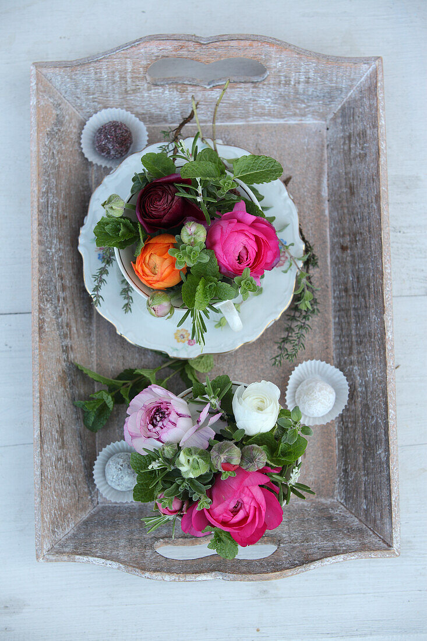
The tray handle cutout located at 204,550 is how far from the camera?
493 millimeters
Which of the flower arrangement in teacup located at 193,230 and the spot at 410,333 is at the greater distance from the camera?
The spot at 410,333
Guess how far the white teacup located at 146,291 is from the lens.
433 millimeters
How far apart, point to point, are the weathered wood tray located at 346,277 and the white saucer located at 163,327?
160 millimeters
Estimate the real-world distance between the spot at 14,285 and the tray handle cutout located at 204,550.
279 millimeters
